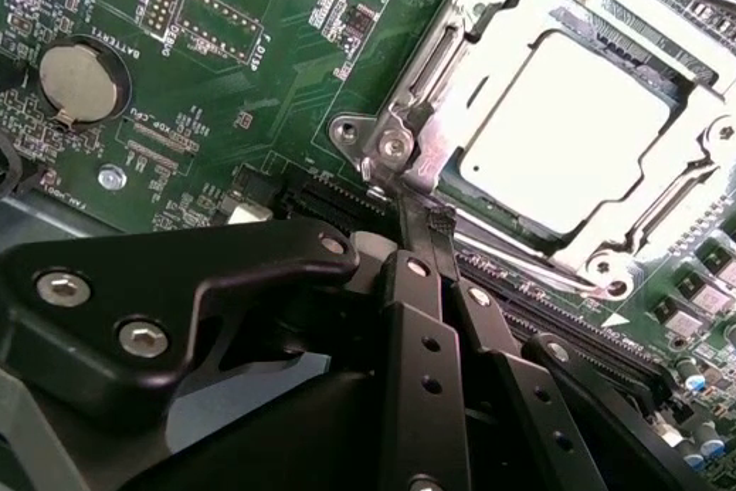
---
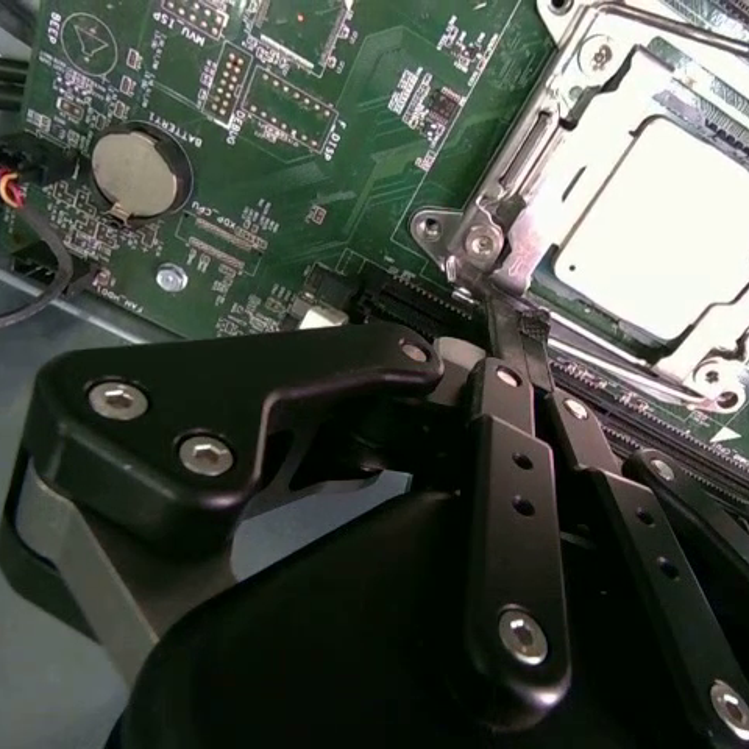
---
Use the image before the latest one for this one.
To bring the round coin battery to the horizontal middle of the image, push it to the right.
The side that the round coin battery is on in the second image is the left.
